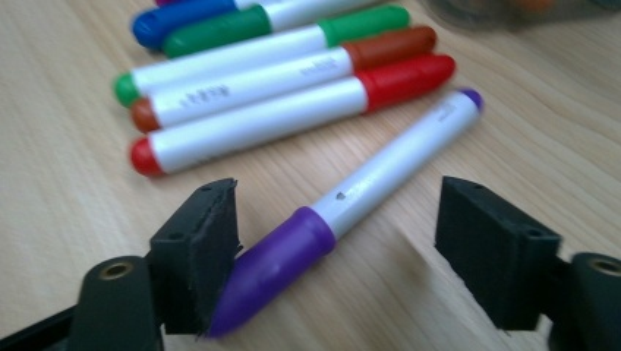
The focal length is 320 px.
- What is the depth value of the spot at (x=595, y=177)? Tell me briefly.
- 13.1 centimeters, roughly.
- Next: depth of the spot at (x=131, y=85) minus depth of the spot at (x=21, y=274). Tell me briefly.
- Around 2.1 centimeters deeper.
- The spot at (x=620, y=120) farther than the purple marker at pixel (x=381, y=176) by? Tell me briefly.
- Something like 3.3 centimeters.
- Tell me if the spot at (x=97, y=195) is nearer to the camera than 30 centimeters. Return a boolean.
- true
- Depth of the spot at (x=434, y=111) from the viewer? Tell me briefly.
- The depth is 12.6 centimeters.
